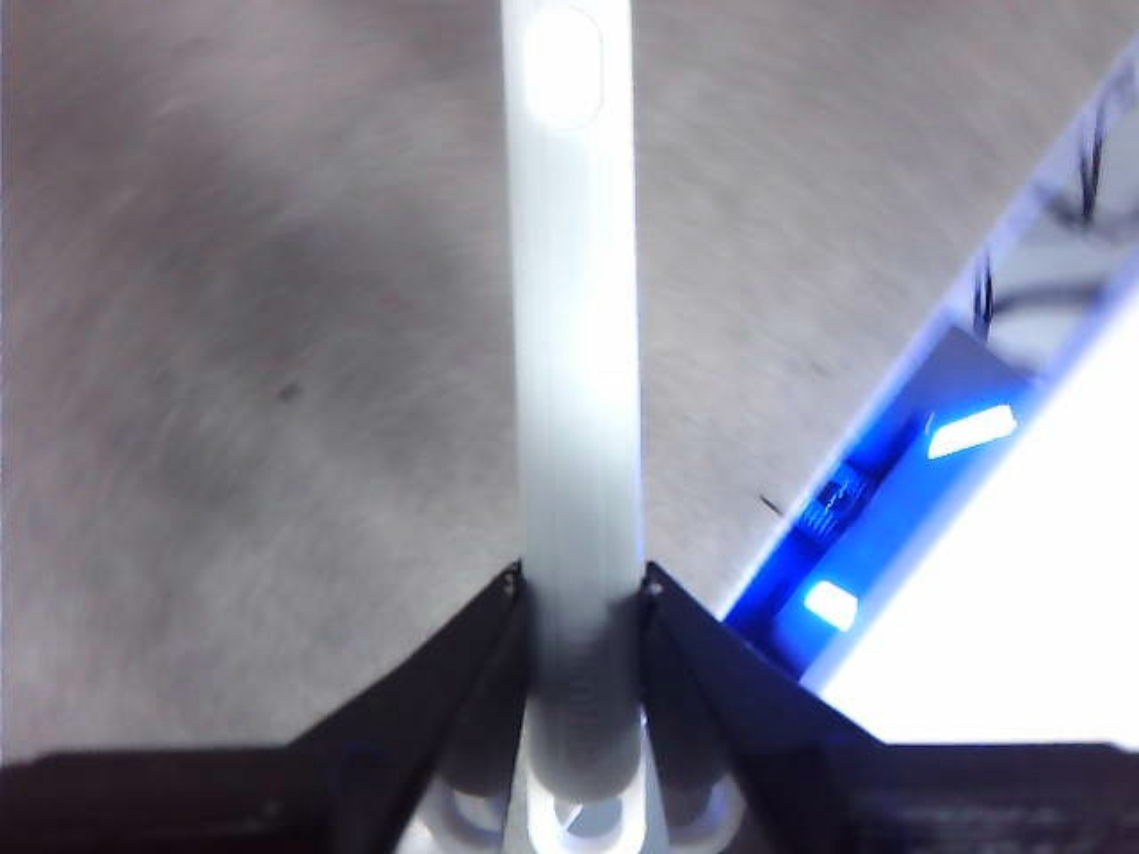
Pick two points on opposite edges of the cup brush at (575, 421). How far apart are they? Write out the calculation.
True span ≈ 1.8 cm
Edge pixels: (519, 423), (640, 420)
Span in the image = √((640 − 519)² + (423 − 420)²) = 121 px
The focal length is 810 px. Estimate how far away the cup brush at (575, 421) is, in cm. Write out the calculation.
Depth = focal length × true span ÷ span in the image = 810 × 1.8 ÷ 121 = 12.0 cm
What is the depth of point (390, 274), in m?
0.27
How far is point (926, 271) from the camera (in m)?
0.27
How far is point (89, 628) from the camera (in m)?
0.26
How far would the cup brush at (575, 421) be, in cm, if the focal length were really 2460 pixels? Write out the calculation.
Depth = focal length × true span ÷ span in the image = 2460 × 1.8 ÷ 121 = 36.6 cm
